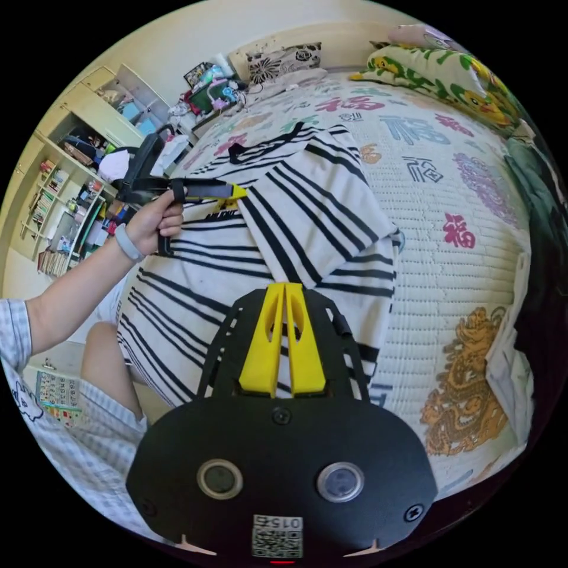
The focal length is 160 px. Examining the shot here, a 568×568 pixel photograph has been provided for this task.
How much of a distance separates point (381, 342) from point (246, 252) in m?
0.215

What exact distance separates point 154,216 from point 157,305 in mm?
217

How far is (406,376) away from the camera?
124mm

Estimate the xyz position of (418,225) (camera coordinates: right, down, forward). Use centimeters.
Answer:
(16.7, -7.8, 15.5)

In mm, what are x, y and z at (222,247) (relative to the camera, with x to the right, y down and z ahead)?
(-105, -73, 273)

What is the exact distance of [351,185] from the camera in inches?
8.05

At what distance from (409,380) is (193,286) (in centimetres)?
34.4

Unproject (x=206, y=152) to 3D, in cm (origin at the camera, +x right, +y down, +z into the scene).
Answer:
(-34.0, -60.7, 54.3)

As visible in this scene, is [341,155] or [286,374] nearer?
[286,374]

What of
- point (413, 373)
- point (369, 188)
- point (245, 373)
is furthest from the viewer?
point (369, 188)

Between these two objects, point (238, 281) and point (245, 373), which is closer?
point (245, 373)

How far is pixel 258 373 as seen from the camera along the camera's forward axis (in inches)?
2.49

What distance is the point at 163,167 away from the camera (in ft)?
2.981

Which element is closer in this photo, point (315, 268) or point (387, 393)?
point (387, 393)

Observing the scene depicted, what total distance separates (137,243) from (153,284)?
7.64 inches

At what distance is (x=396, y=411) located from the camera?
116 mm

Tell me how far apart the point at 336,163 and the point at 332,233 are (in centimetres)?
14.7

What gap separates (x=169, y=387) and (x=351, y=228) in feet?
1.264

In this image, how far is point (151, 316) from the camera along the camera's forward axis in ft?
1.064

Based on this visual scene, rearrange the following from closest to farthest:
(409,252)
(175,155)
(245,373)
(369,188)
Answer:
(245,373) < (409,252) < (369,188) < (175,155)

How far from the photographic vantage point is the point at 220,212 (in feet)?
1.005

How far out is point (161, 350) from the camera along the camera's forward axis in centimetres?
27.2

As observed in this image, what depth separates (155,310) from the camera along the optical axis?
0.320 m
